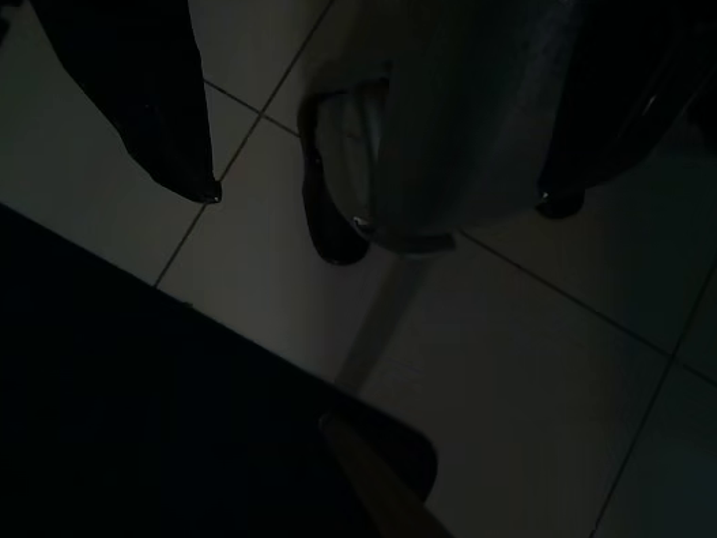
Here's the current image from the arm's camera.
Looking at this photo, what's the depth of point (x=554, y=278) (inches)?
~25.6 inches
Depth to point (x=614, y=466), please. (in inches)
~25.5 inches
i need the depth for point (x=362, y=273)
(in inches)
~24.4 inches
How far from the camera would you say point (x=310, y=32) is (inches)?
~24.2 inches
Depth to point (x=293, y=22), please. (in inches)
~24.1 inches
